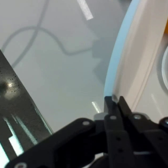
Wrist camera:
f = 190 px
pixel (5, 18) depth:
326 mm
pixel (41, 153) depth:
93 mm
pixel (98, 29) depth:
350 mm
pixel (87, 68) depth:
355 mm
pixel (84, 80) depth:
356 mm
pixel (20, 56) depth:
336 mm
